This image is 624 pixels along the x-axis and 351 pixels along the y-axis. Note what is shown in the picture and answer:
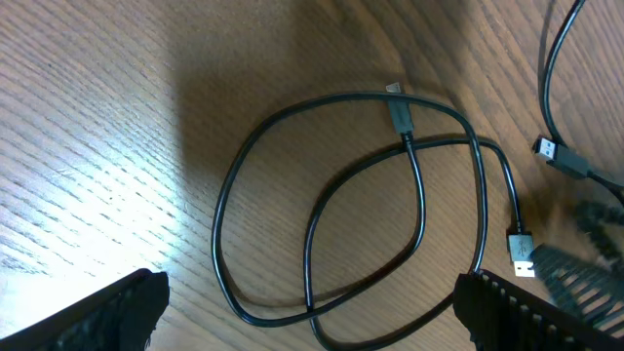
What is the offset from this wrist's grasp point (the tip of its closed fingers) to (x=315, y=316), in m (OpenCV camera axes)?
(0.002, 0.053, 0.099)

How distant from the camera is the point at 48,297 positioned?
153 millimetres

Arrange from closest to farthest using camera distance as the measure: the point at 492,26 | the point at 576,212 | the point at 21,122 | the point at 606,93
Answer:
the point at 21,122 < the point at 492,26 < the point at 606,93 < the point at 576,212

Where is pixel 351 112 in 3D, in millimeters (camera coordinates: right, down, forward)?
(20, -34, 172)

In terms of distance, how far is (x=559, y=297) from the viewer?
0.610 feet

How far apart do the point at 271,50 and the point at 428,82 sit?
0.298 ft

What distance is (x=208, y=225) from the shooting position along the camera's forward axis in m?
0.166

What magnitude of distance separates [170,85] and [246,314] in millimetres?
131

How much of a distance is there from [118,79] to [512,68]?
0.715ft

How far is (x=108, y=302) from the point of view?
7.3 cm

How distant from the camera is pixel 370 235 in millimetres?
195

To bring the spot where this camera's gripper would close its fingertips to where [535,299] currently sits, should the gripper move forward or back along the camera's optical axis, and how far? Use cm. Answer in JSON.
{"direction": "back", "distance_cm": 2.3}

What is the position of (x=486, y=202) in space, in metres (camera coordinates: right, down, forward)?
(0.116, 0.018, 0.212)

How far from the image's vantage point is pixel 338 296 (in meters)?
0.200

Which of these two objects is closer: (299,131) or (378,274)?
(299,131)

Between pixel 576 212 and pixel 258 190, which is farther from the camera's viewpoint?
pixel 576 212

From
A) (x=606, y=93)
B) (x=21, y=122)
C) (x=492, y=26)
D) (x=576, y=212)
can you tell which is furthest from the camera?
(x=576, y=212)

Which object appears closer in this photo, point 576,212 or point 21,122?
point 21,122

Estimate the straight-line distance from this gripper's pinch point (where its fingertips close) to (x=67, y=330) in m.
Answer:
0.058

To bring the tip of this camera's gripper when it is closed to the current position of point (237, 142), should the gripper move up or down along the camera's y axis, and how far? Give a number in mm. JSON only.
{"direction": "up", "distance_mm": 50}

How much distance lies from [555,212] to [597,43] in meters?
0.119

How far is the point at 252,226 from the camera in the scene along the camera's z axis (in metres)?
0.173

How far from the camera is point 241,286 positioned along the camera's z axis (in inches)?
7.07

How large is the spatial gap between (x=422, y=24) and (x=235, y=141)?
0.390 ft

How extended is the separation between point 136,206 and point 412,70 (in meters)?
0.161

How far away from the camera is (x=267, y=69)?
0.155 metres

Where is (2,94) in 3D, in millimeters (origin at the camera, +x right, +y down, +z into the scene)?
(-128, -34, 129)
